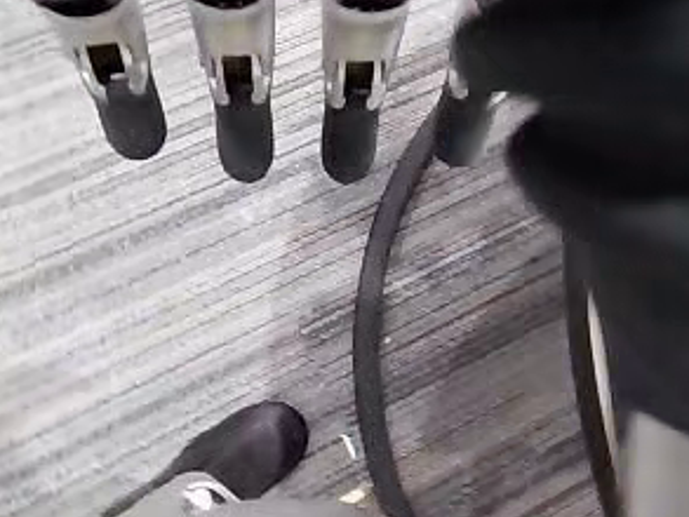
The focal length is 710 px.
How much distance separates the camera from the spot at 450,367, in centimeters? 64.5cm
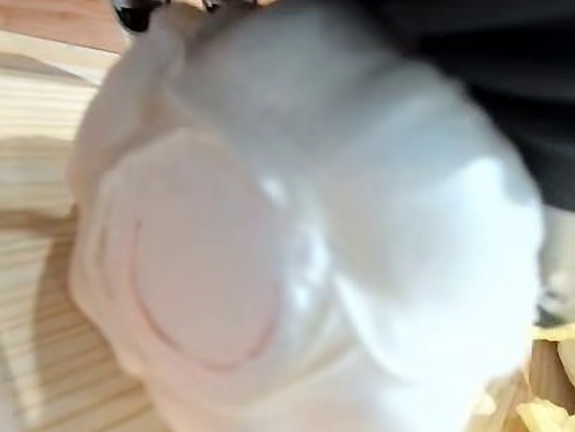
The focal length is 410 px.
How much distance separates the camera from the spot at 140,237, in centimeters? 8.3cm
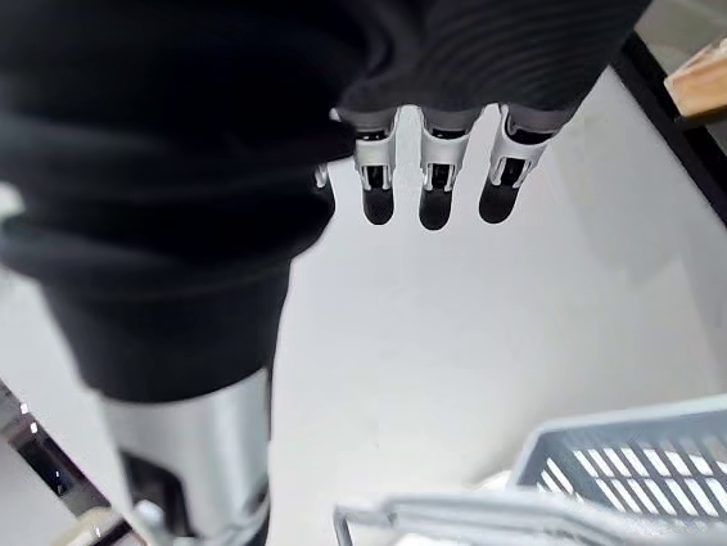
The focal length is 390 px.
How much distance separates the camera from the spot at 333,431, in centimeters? 63.5cm
